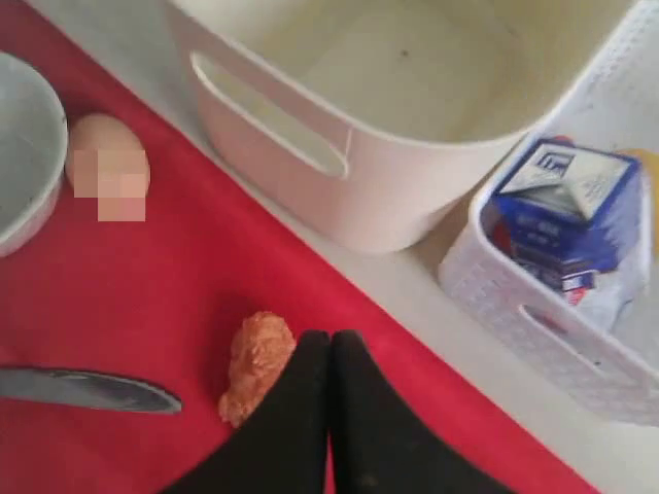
Q: Gripper-to-tan egg seen at (106, 160) alignment offset, please. Measure in cm.
A: 11.4 to the left, 1.4 up
Q: Give me the range from the camera to the tan egg seen at (106, 160). Measure in cm. Just the number.
A: 26.4
